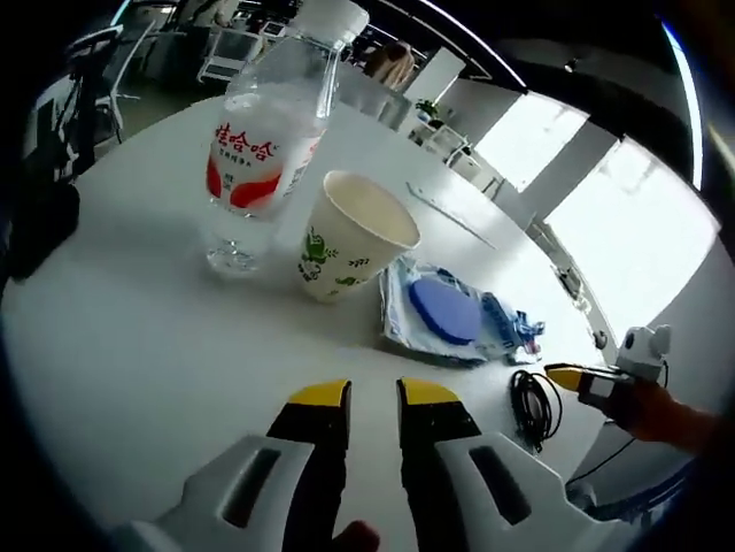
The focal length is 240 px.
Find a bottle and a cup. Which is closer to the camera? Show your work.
Bottle: at (279, 100), depth: about 7.6 cm
Cup: at (361, 227), depth: about 12.6 cm
Compare the depths: 7.6 < 12.6
Closer to the camera: bottle
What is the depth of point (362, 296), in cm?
21.1
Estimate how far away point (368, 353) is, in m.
0.178
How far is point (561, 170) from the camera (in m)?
2.252
